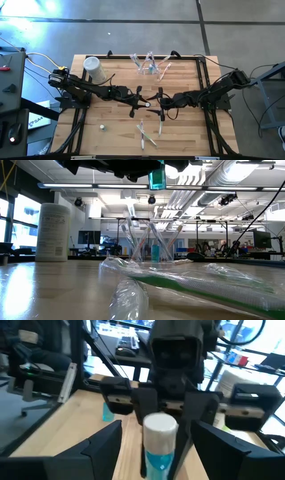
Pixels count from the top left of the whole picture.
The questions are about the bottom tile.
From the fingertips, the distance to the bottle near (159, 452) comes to 2.2 centimeters.
